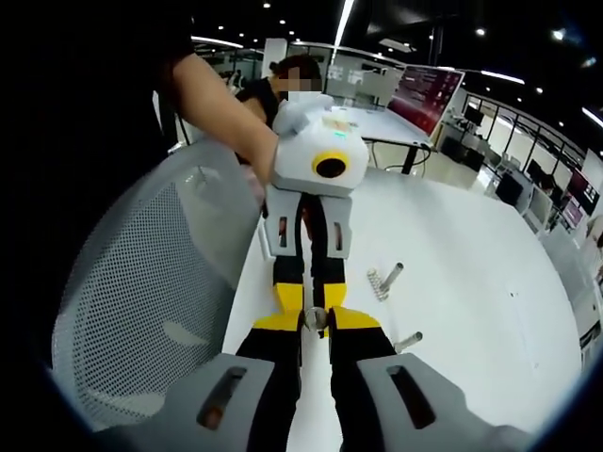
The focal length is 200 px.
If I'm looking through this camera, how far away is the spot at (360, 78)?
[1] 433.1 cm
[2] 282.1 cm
[1]
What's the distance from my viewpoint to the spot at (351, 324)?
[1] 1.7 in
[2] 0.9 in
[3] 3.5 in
[3]
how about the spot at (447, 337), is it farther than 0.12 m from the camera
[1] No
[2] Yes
[2]
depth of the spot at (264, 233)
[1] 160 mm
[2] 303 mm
[1]
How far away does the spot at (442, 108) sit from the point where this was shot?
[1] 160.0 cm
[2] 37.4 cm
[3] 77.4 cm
[2]
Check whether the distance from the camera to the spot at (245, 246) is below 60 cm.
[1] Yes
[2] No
[1]
